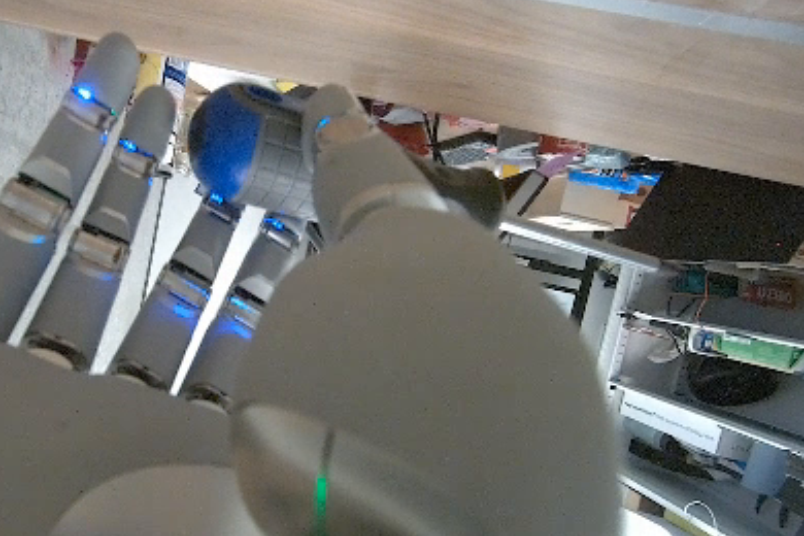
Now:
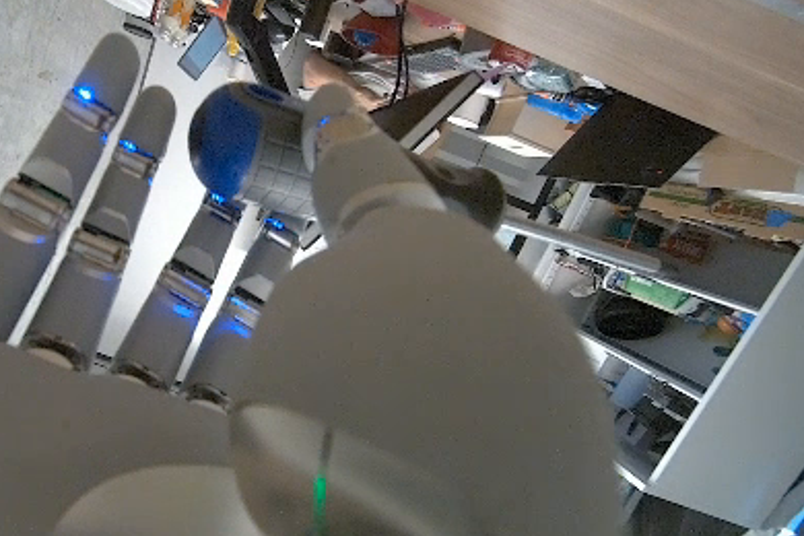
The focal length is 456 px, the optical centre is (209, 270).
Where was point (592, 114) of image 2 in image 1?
[653, 184]
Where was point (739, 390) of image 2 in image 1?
out of view
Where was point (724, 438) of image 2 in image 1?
out of view
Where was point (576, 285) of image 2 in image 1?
[654, 350]
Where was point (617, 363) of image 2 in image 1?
[736, 438]
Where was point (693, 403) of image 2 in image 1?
out of view
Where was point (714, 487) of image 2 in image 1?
out of view
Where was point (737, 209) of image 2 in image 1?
out of view
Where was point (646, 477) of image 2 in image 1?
out of view
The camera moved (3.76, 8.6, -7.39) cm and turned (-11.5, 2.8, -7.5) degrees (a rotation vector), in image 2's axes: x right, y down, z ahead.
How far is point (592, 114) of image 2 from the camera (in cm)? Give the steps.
Match in image 1: (653, 184)
Lens distortion: small, but non-square pixels can throw off triangulation
Estimated depth ≈ 102.8 cm
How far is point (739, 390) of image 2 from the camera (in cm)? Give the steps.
Match in image 1: out of view, so can't triangulate
Estimated depth ≈ 144.1 cm
